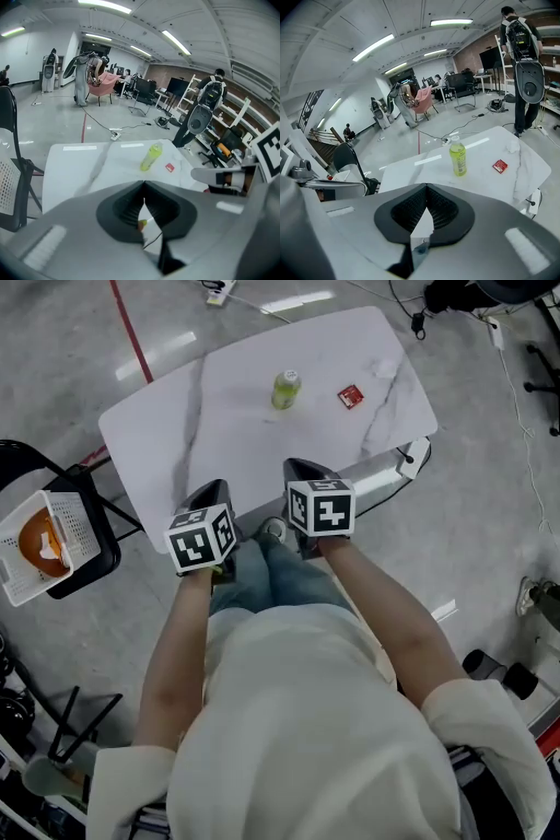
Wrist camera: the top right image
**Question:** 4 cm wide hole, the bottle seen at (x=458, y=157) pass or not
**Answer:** no

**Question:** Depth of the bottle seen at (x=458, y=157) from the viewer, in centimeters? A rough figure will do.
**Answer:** 29 cm

